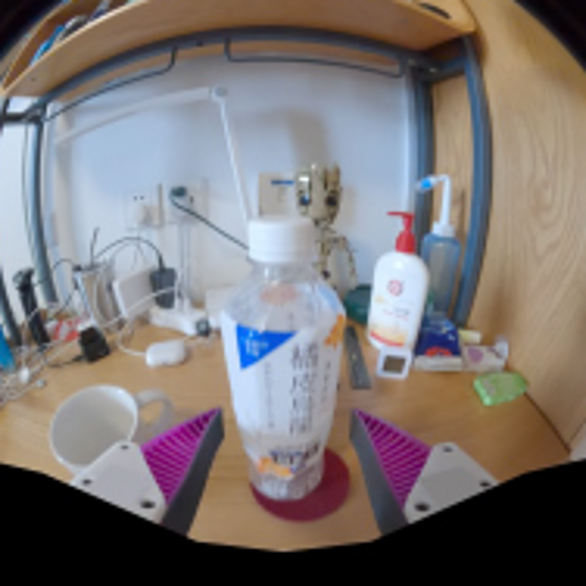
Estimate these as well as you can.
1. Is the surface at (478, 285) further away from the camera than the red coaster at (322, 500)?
yes
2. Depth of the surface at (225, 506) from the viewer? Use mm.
168
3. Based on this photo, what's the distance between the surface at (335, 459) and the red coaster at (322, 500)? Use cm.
4.4
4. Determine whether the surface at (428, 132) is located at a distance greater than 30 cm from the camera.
yes
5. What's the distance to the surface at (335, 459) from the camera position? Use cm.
21.3
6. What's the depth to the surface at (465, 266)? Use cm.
37.0
